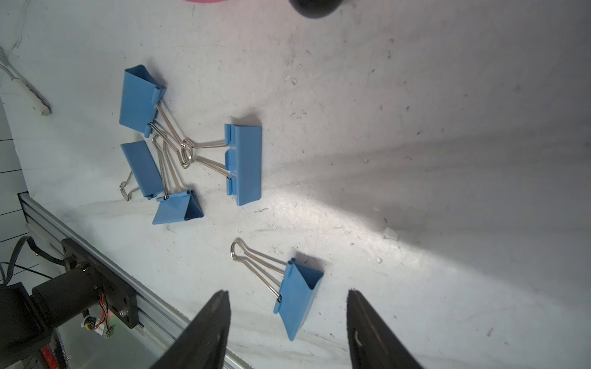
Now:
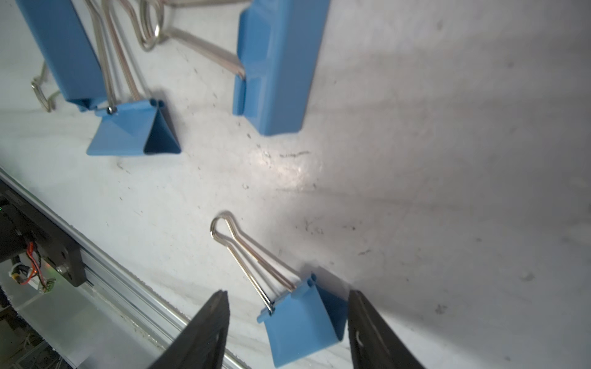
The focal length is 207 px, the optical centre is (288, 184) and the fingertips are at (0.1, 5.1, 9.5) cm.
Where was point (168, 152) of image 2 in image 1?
[197, 217]
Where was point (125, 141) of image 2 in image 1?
[174, 213]
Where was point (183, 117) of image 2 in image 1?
[203, 196]
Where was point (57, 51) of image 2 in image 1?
[139, 168]
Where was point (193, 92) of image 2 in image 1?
[208, 184]
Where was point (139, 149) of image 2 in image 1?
[182, 218]
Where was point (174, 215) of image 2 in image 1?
[201, 256]
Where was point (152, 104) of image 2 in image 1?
[187, 193]
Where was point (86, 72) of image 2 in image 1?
[153, 178]
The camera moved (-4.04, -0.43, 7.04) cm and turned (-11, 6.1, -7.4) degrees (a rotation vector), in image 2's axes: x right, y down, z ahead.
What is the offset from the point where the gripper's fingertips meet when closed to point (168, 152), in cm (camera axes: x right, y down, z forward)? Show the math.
Same point in image 1: (197, 217)
Lens distortion: small, but non-square pixels can throw off triangulation
Estimated depth ≈ 10.5 cm
Right of the camera = (x − centre x) × depth / focal length = (168 − 288) × 10.5 / 207 = -6.1 cm
Down from the camera = (y − centre y) × depth / focal length = (152 − 184) × 10.5 / 207 = -1.6 cm
Offset = (right, down, depth) − fingertips = (-6.1, -1.6, 10.5) − (0.1, 5.1, 9.5) = (-6.2, -6.7, 1.0) cm
Is that point where the fingertips would close? no
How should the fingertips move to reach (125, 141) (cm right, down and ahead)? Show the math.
Same point in image 1: (174, 213)
Lens distortion: small
With the camera's turn undone = (174, 213) rotated by (11, -6.1, 7.4) degrees = (143, 156)
Shift in x = 143 − 125 = 18 px
Pixels from centre = 143 − 288 = -145 px
Depth = (focal length × move right − pixels from centre × move ahead) / shift = (207 × (-4.04) − (-145) × 7.04) / 18 = (-836.28 − (-1020.8)) / 18 = 184.52 / 18 = 10.3 cm
Right of the camera = (x − centre x) × depth / focal length = (125 − 288) × 10.3 / 207 = -8.1 cm
Down from the camera = (y − centre y) × depth / focal length = (141 − 184) × 10.3 / 207 = -2.1 cm
Offset = (right, down, depth) − fingertips = (-8.1, -2.1, 10.3) − (0.1, 5.1, 9.5) = (-8.2, -7.2, 0.8) cm
Is that point where the fingertips would close? no
